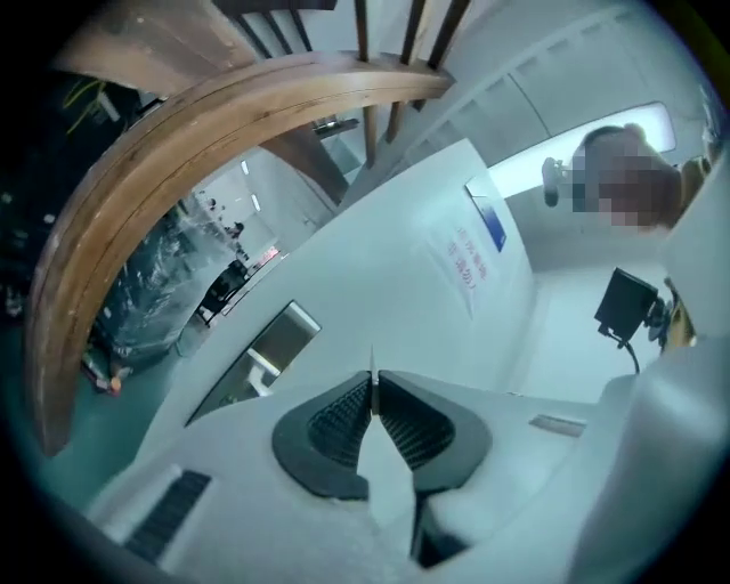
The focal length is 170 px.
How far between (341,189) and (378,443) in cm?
197.7

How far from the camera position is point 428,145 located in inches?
41.87

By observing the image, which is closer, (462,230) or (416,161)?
(462,230)

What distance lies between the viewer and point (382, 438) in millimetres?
328

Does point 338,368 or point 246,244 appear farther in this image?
point 246,244

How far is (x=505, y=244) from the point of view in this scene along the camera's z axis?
56.3 cm

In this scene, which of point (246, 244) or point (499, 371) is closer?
point (499, 371)

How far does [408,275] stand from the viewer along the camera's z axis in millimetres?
365

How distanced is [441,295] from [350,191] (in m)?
1.76

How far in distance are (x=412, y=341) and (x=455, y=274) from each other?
0.22 metres

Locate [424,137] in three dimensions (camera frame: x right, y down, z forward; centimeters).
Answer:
(41.5, -111.0, 96.5)

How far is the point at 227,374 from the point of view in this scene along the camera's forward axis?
0.708ft

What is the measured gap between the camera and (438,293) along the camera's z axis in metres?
0.40

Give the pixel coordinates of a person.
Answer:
[622,184]

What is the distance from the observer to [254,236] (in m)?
2.59

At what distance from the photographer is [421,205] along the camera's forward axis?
0.39 m

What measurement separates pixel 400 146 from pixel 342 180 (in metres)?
0.65

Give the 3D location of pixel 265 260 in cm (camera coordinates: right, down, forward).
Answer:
(-177.9, -52.5, 272.0)
